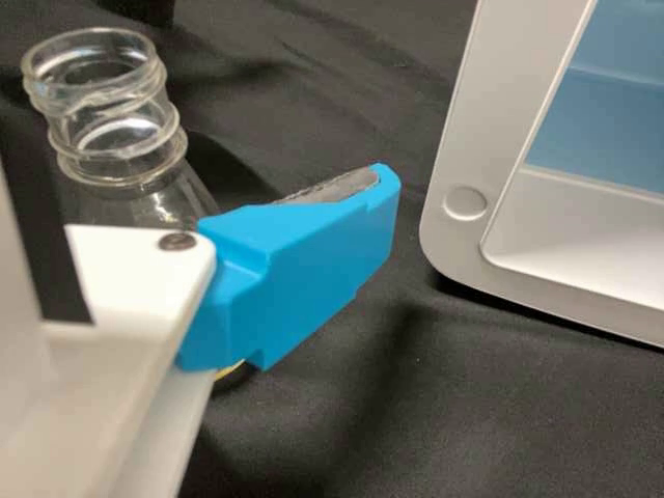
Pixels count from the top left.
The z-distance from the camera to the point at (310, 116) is 34.8 cm.
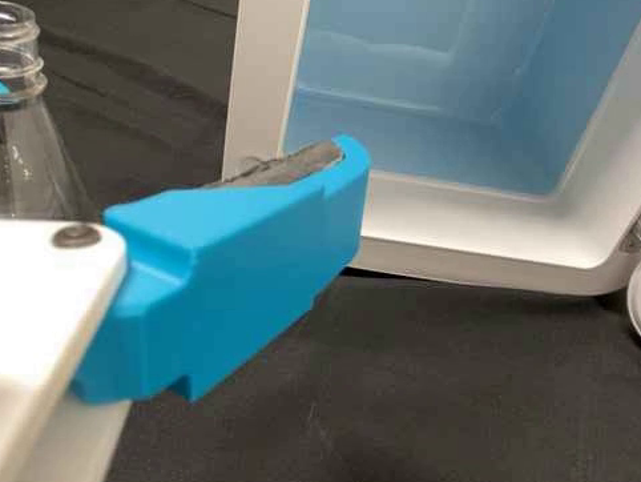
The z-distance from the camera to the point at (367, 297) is 35.4 cm.
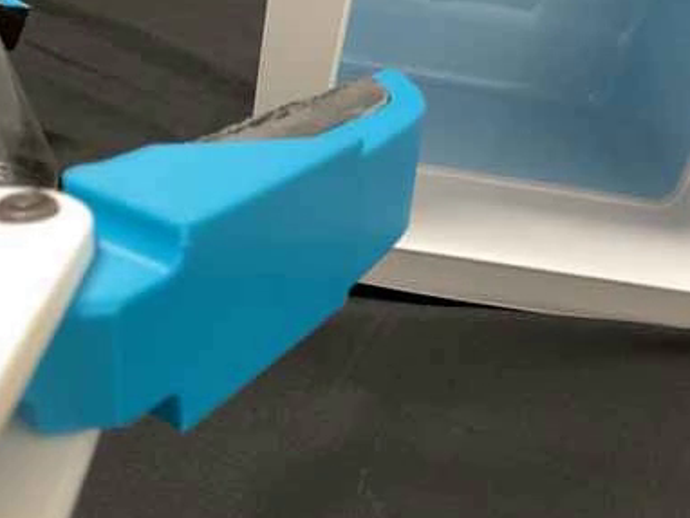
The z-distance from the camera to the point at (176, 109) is 51.1 cm.
